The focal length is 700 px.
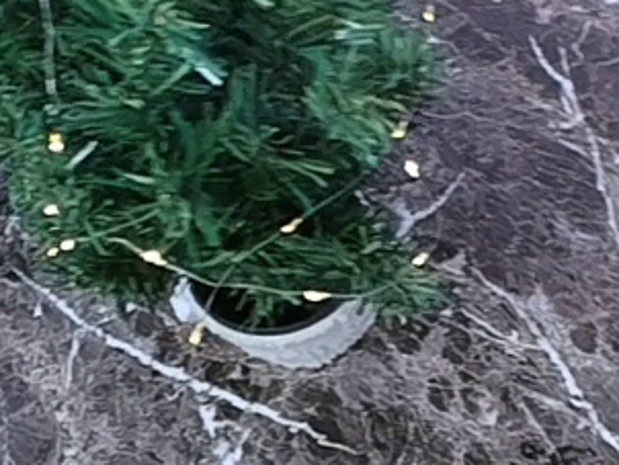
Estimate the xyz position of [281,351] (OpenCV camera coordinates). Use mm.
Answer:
(-13, 59, 345)

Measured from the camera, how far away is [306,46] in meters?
0.21

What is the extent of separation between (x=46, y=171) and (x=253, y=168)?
2.45 inches

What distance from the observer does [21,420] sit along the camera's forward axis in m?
0.41

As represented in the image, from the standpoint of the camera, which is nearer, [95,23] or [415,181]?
[95,23]

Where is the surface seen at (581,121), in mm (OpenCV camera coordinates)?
(173, -71, 422)

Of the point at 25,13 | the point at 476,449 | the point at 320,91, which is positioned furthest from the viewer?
the point at 476,449

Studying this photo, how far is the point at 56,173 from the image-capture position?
0.651 feet

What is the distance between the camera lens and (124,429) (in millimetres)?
393

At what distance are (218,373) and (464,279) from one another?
0.15 meters

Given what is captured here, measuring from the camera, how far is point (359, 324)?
1.203ft

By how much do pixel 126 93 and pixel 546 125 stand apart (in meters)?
0.31

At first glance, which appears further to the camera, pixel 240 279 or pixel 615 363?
pixel 615 363

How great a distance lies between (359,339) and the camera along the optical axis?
0.38 m

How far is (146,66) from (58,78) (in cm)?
2.7

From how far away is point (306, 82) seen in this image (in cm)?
21.1

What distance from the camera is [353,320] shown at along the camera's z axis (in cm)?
35.3

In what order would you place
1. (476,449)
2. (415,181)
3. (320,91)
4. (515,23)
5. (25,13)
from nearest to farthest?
(25,13) < (320,91) < (476,449) < (415,181) < (515,23)

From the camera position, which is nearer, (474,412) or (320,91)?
(320,91)

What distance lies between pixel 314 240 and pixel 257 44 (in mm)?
64

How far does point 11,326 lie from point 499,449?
0.33 m

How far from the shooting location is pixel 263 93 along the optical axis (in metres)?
0.20

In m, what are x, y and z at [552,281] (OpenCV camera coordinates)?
(0.136, 0.025, 0.377)
